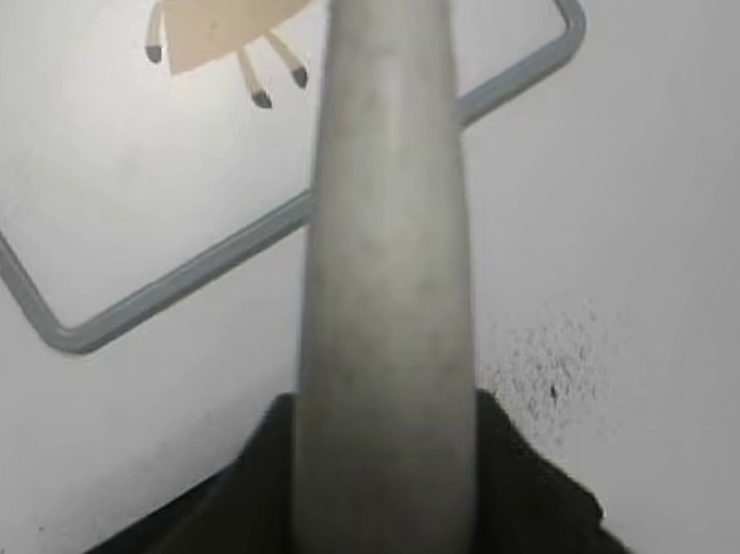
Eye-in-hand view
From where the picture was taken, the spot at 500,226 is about 13.0 in away.
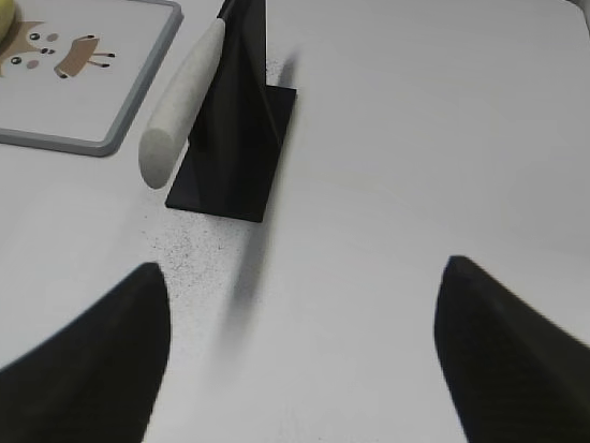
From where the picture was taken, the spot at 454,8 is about 23.1 in away.
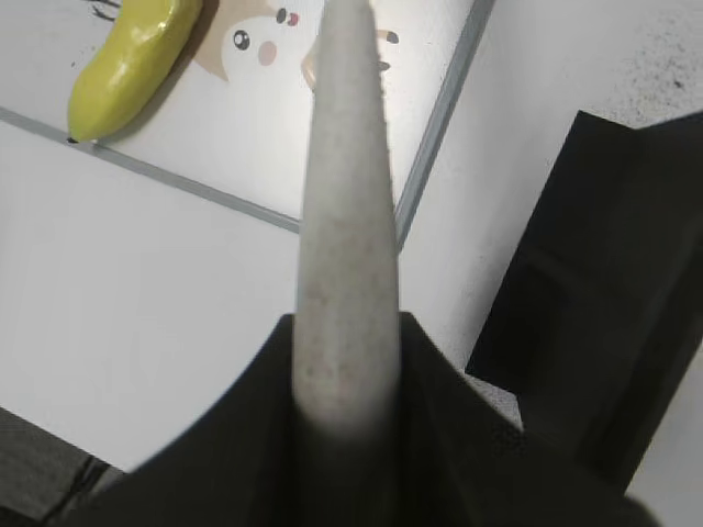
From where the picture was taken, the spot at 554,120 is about 11.3 in away.
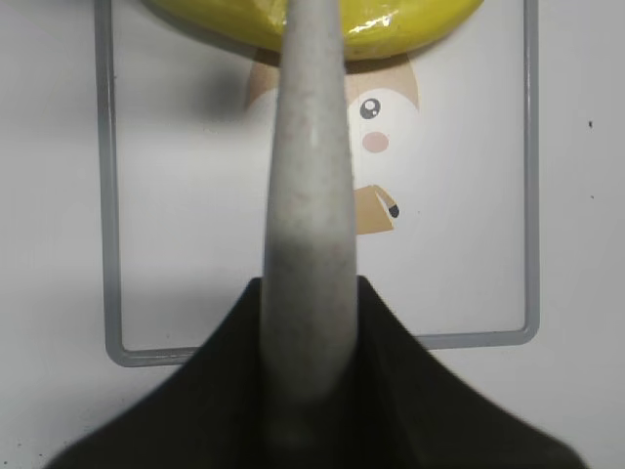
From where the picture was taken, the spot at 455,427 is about 2.4 in away.
